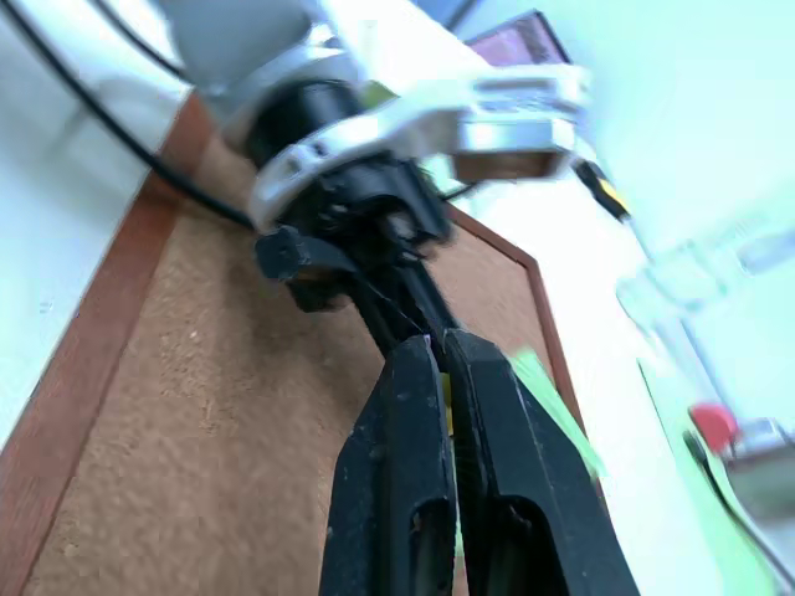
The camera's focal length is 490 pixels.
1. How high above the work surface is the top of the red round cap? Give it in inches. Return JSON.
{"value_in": 1.2}
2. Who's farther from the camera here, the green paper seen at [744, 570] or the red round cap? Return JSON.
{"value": "red round cap"}
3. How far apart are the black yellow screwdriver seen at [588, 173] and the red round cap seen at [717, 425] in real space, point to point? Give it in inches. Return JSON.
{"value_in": 14.9}
